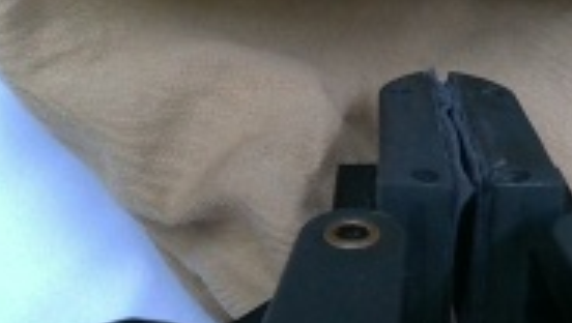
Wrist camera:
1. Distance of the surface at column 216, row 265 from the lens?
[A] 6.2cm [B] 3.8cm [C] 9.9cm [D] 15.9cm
C
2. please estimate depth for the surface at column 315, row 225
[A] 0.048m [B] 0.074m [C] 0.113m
B
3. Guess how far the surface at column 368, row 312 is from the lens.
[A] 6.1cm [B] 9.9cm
A
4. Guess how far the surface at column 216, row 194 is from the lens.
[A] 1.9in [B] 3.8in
B
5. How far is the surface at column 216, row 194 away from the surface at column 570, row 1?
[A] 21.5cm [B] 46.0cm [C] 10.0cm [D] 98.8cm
C
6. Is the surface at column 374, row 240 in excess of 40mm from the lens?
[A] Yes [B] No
A
